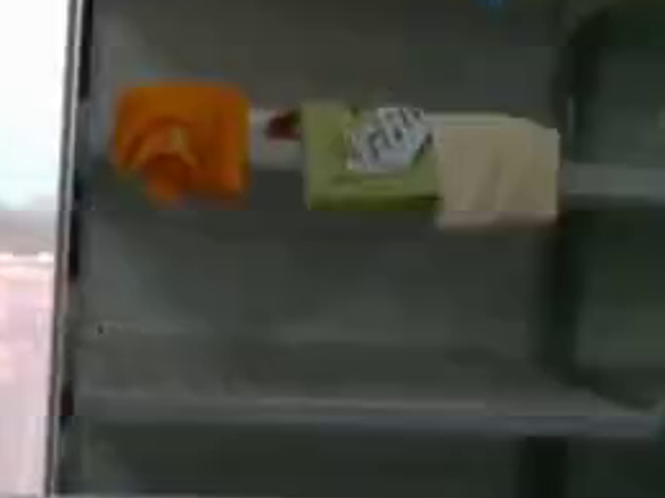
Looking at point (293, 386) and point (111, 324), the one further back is point (111, 324).
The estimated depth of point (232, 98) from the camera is 1.16 meters.
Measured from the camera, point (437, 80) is 1.67 meters away.
